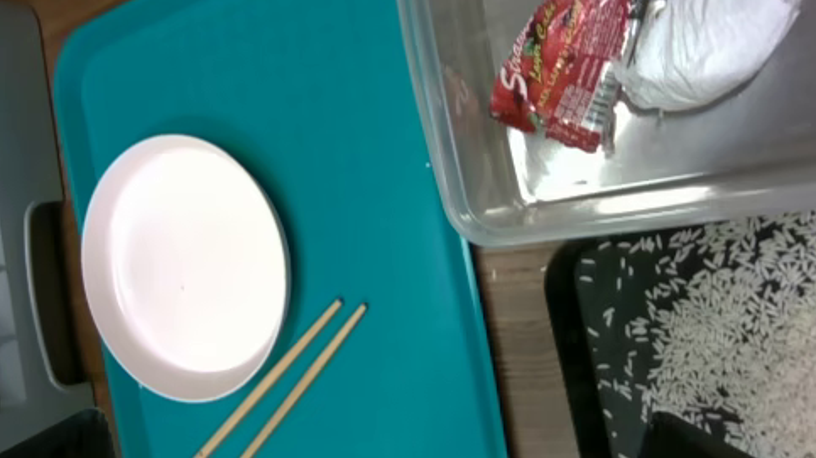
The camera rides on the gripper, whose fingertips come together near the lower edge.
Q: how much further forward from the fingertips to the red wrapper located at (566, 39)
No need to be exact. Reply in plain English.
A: Still 21 cm.
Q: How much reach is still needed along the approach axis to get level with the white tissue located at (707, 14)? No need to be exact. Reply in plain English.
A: Around 17 cm forward.
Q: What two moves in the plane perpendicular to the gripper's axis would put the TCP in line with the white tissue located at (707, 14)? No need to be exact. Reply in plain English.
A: The sideways and vertical offset from the gripper's axis to the white tissue located at (707, 14) is 14 cm right and 6 cm up.
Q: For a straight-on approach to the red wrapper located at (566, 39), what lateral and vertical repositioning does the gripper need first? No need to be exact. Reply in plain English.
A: Translate 9 cm right and 5 cm up.
